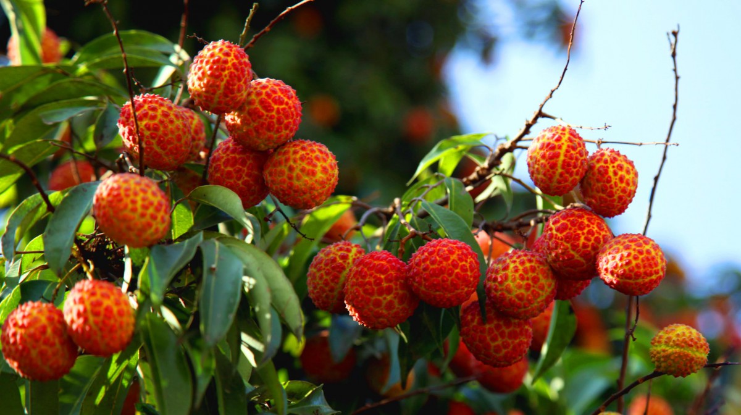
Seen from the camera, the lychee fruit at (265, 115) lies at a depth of 0.44 m.
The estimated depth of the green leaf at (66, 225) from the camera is 0.40 m.
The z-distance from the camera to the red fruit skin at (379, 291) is 0.44 m.
